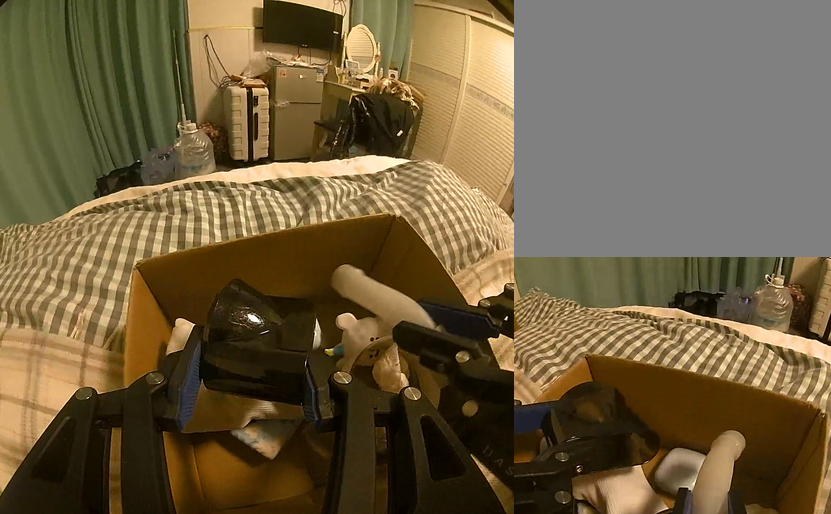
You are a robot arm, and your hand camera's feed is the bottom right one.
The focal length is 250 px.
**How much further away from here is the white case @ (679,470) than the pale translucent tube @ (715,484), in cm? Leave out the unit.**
10.3

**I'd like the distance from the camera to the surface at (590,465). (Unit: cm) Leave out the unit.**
12.6

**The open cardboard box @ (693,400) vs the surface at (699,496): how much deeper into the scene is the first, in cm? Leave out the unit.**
8.7

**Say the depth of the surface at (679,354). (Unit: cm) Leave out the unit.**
33.7

